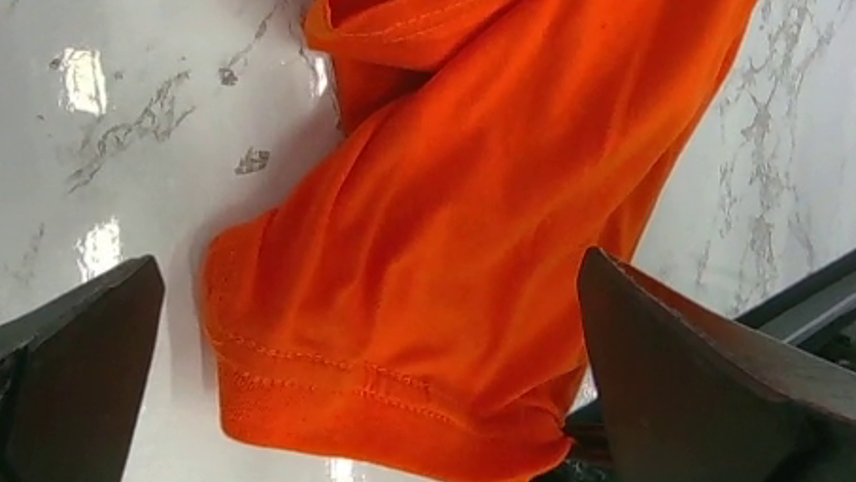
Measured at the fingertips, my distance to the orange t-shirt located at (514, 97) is 3.7 inches.
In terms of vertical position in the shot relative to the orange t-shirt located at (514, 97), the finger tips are further down.
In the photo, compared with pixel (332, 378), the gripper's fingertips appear higher.
